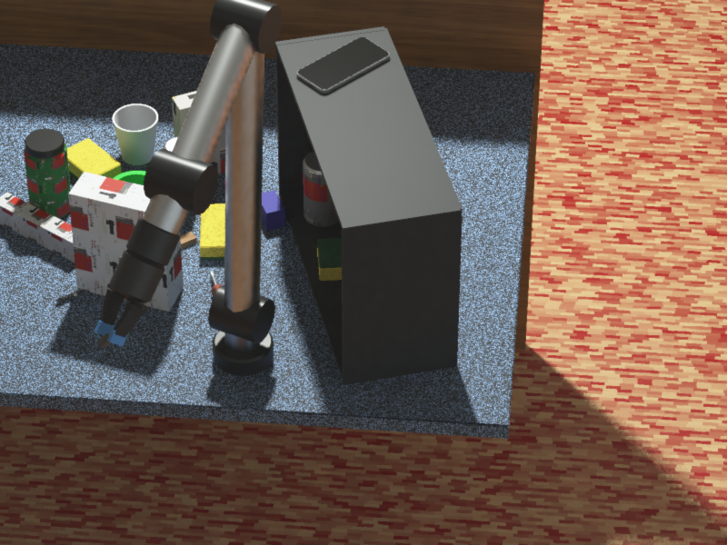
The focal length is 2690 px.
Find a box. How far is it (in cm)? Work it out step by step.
Location: (36, 225)
Endpoints: (32, 239), (45, 213)
Size in the image = √((45 − 32)² + (239 − 213)²) = 29 px
Real size ≈ 5.1 cm
Distance from the camera = focal length × real size ÷ size in the image = 2690 × 5.1 ÷ 29 = 473.1 cm
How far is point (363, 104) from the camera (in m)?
4.31
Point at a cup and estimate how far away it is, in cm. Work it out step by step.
Location: (136, 133)
Endpoints: (135, 104), (135, 164)
Size in the image = 164 − 104 = 60 px
Real size ≈ 10.7 cm
Distance from the camera = focal length × real size ÷ size in the image = 2690 × 10.7 ÷ 60 = 479.7 cm
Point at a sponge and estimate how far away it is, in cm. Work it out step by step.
Location: (91, 161)
Endpoints: (68, 159), (114, 158)
Size in the image = √((114 − 68)² + (159 − 158)²) = 46 px
Real size ≈ 7.9 cm
Distance from the camera = focal length × real size ÷ size in the image = 2690 × 7.9 ÷ 46 = 462.0 cm
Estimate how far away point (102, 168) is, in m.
4.65
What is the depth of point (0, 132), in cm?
478.3
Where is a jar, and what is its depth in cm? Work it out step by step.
Location: (47, 172)
Endpoints: (43, 129), (51, 214)
Size in the image = √((51 − 43)² + (214 − 129)²) = 85 px
Real size ≈ 14.8 cm
Distance from the camera = focal length × real size ÷ size in the image = 2690 × 14.8 ÷ 85 = 468.4 cm
